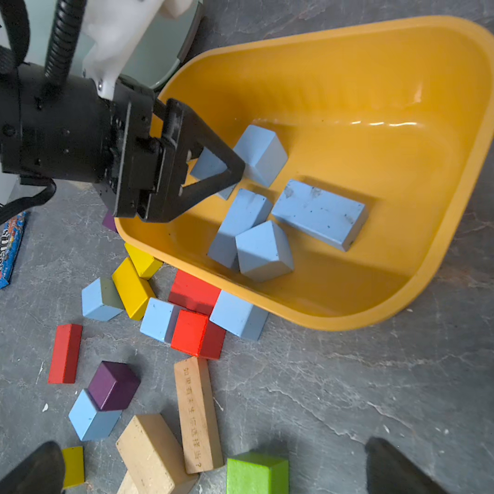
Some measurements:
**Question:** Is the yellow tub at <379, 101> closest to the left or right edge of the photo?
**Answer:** right

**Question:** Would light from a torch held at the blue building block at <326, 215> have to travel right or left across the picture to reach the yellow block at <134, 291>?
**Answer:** left

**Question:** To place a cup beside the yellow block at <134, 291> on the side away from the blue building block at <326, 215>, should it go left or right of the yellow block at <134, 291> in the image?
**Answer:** left

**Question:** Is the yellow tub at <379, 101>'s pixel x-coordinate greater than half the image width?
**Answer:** yes

